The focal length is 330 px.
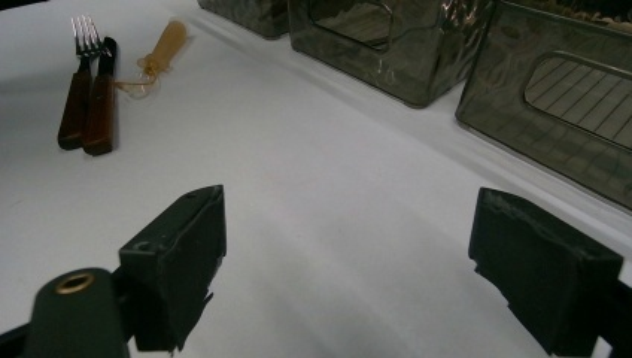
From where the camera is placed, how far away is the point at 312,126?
0.727 feet

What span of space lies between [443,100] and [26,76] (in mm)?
361

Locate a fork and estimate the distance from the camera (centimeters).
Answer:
(81, 82), 26.0 centimeters

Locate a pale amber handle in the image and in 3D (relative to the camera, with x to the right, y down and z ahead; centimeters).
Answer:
[164, 45], at (-14.1, -12.5, 30.2)

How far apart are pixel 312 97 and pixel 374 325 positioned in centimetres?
16.9

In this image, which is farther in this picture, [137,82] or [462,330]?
[137,82]

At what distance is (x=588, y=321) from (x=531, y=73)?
148 millimetres

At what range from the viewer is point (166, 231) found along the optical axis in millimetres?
67

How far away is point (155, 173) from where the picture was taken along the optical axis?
0.647ft

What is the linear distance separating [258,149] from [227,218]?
0.180ft

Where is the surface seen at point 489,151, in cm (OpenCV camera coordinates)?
(10.7, -1.7, 19.8)

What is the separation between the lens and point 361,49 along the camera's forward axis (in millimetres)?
240

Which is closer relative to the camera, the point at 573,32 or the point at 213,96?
the point at 573,32

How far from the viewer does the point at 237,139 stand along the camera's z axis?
0.216m

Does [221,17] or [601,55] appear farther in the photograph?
[221,17]

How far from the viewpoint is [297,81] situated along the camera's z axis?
262 millimetres

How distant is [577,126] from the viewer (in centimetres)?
16.7

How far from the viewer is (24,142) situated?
0.226 metres

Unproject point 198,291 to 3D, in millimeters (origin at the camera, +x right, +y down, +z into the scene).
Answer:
(-27, 26, 76)
